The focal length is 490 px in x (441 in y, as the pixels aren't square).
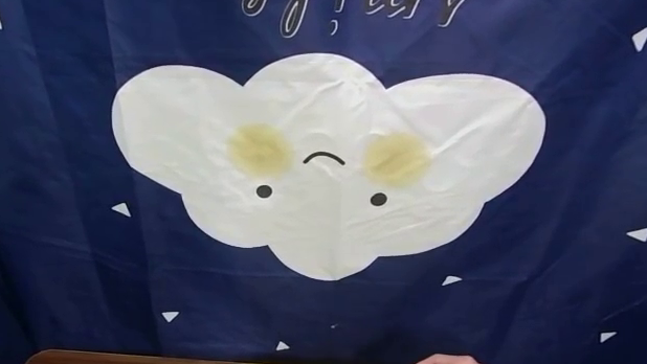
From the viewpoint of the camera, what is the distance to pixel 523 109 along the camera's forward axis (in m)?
0.527

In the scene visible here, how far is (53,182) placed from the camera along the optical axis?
59.3 cm

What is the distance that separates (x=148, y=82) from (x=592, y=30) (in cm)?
42.6

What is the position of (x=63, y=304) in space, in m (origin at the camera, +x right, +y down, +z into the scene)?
(-0.384, 0.197, 0.676)

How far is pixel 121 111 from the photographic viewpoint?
20.99 inches

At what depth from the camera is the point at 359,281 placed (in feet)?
2.109

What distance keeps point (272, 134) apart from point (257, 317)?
0.312 m

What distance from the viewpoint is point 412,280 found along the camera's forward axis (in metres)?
0.651

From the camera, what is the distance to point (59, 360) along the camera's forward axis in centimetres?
71.6

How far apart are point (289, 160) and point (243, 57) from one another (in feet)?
0.420

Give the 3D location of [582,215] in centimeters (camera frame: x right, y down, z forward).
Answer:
(30.9, 4.7, 61.7)

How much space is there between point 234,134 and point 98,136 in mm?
157

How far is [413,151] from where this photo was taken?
0.546m

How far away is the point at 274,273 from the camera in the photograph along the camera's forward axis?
643mm

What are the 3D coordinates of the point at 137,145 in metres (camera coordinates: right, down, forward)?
(-0.210, -0.046, 0.552)

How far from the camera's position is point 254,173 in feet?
1.868

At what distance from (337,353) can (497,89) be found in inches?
18.46

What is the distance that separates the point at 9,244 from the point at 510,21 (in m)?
0.669
